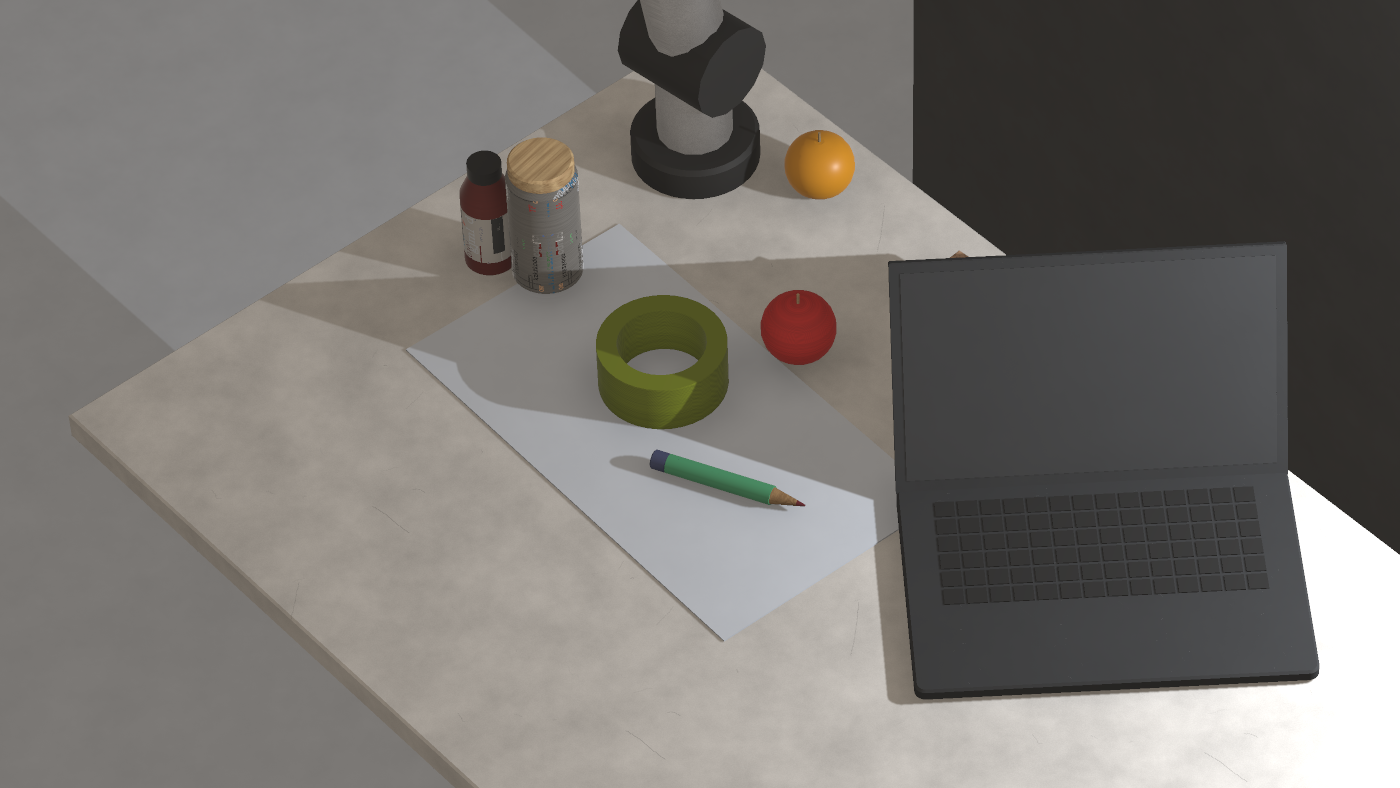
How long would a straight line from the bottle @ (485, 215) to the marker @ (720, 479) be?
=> 1.1 feet.
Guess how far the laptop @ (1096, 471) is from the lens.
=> 13.8 feet.
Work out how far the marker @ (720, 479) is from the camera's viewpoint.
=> 13.9 feet.
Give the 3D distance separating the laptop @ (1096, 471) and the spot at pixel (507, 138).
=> 4.6 feet.
